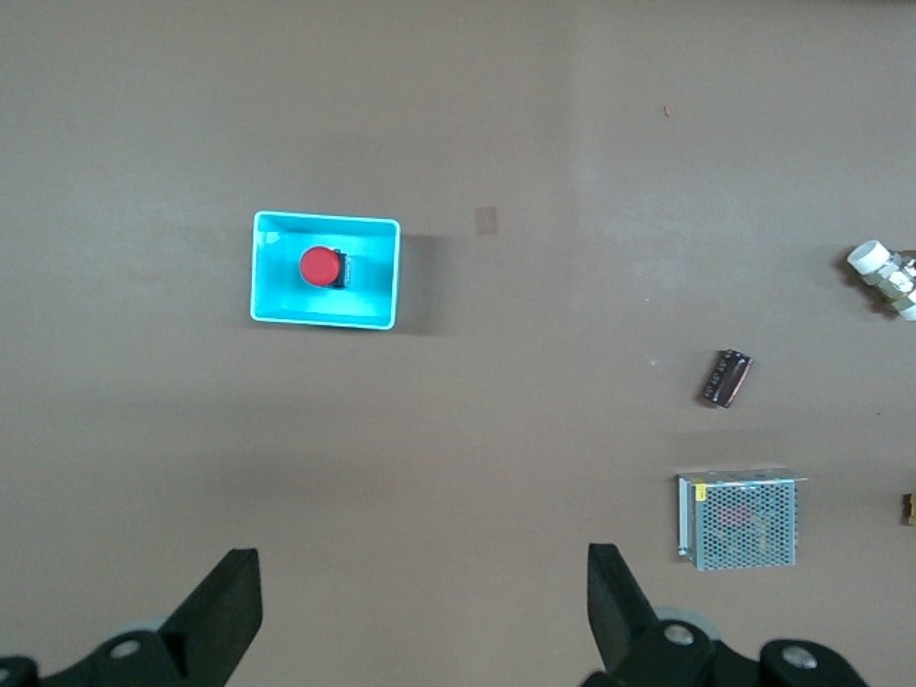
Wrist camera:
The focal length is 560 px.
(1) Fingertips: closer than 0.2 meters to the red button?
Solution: no
